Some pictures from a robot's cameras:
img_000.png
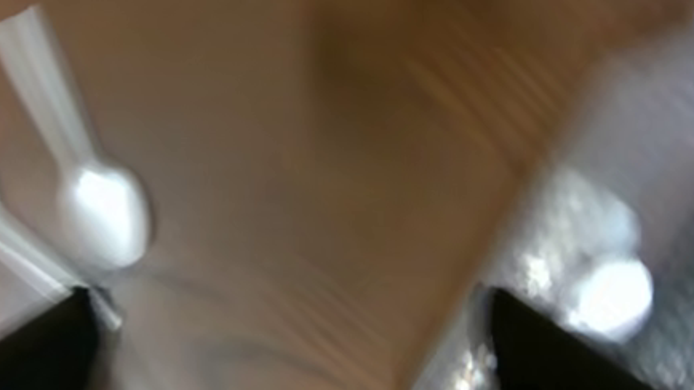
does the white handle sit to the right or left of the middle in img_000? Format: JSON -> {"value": "left"}
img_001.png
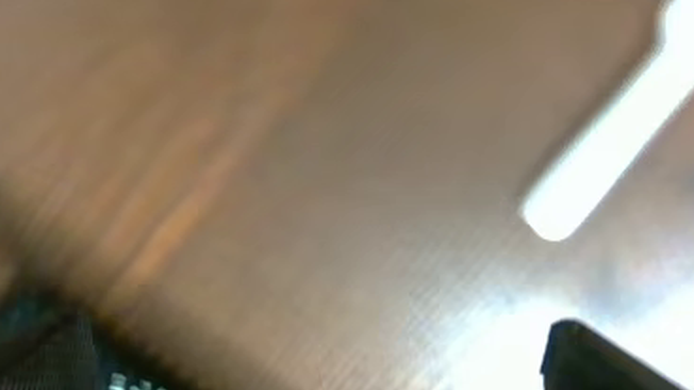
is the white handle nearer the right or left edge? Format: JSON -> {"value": "right"}
